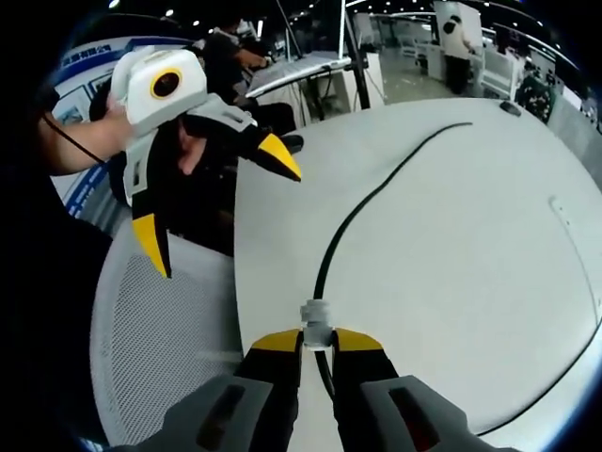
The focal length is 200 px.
the gland at (317, 325) depth from viewpoint ... 108 millimetres
point (328, 72) depth from viewpoint ... 349 millimetres
point (389, 168) depth (from camera) ... 298 millimetres
depth at point (214, 318) ... 248 millimetres
depth at point (250, 89) ... 391 millimetres
3D dist point (214, 318) to the gland at (317, 325) ... 213 millimetres
distance camera to point (286, 196) ... 324 millimetres
depth of point (322, 82) ... 1773 millimetres
